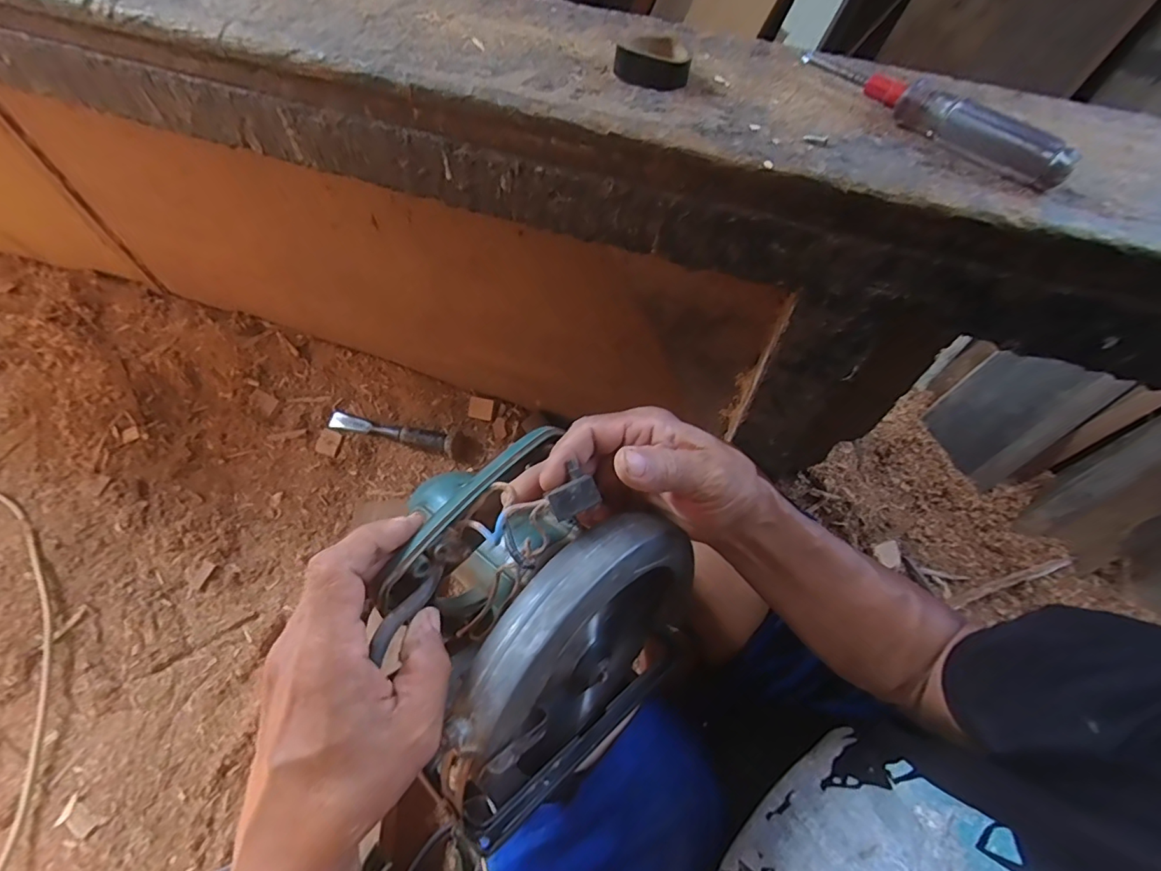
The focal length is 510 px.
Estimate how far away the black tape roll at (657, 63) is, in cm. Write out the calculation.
Edge pixels: (613, 63), (691, 63)
True size parallel to the image plane ≈ 5.3 cm
Size in pixels = 691 - 613 = 78 px
Depth = focal length · true size / size in pixels = 510 · 5.3 / 78 = 34.7 cm
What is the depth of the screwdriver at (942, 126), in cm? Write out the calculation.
Edge pixels: (803, 54), (1069, 174)
True size parallel to the image plane ≈ 18.8 cm
Size in pixels = √((1069 - 803)² + (174 - 54)²) = 292 px
Depth = focal length · true size / size in pixels = 510 · 18.8 / 292 = 32.8 cm
